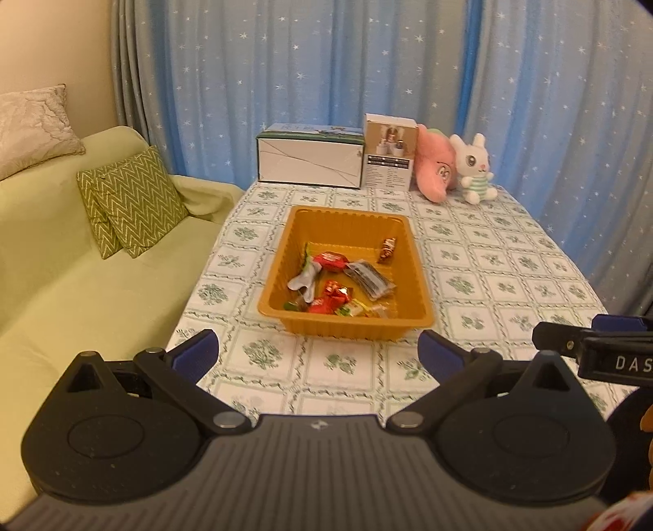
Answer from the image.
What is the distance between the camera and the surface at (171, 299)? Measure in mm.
The distance from the camera to the surface at (171, 299) comes out to 893 millimeters.

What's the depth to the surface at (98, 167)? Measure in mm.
The z-distance from the camera to the surface at (98, 167) is 970 millimeters.

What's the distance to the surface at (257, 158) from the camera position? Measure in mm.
From the viewpoint of this photo, the surface at (257, 158) is 748 millimeters away.

